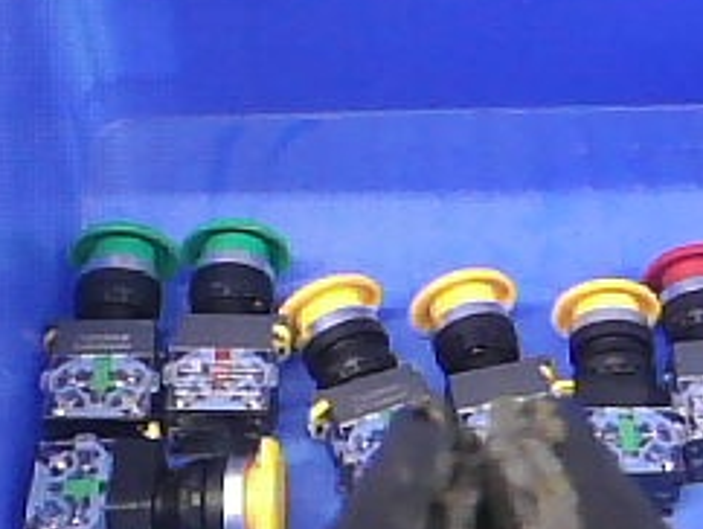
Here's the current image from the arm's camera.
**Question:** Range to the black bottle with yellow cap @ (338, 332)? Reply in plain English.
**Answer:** It's roughly 47.5 cm from the lens.

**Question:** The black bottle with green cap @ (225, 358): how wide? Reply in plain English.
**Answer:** About 3.7 cm across.

